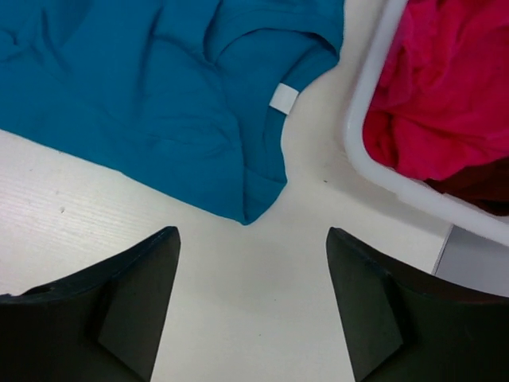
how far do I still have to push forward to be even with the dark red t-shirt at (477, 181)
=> About 13.6 centimeters.
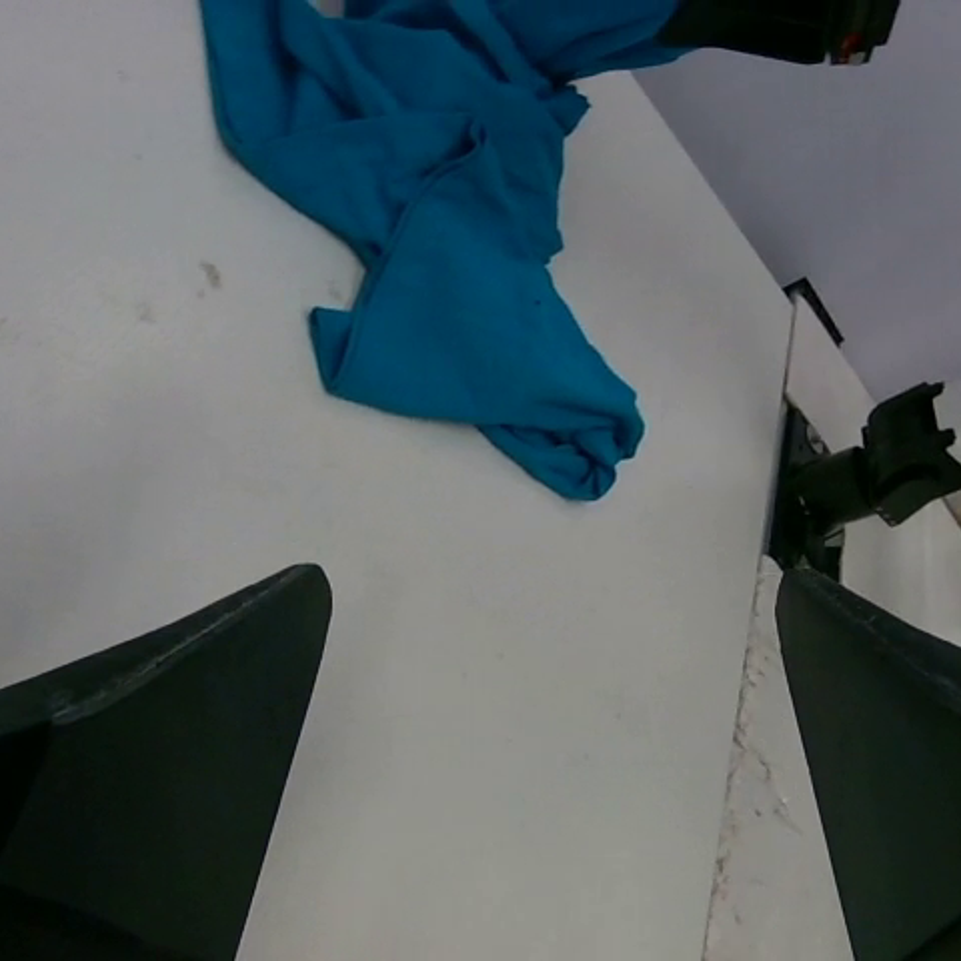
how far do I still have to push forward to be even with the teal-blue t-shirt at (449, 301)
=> About 23.7 centimeters.
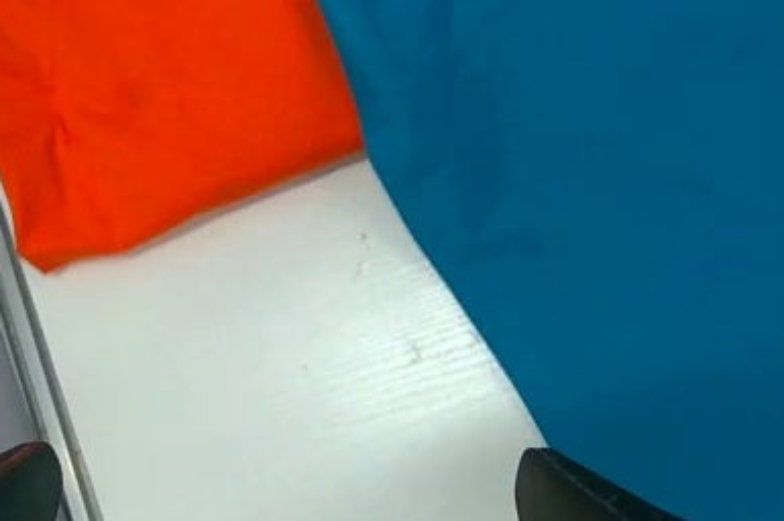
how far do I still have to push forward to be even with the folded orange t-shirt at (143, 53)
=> About 30.8 centimeters.
